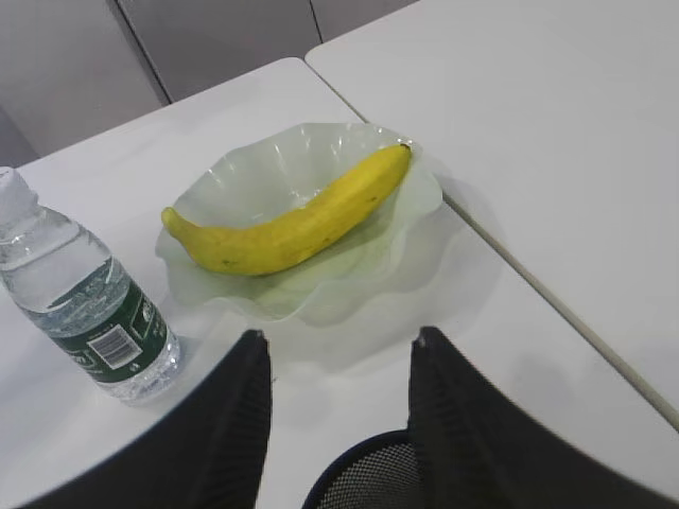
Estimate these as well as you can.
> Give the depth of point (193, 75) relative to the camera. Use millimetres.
1236
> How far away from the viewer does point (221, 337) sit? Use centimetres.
39.5
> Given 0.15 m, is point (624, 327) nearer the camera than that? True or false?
false
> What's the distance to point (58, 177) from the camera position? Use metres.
0.658
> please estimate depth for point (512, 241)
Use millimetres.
391
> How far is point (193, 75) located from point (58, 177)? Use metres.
0.653
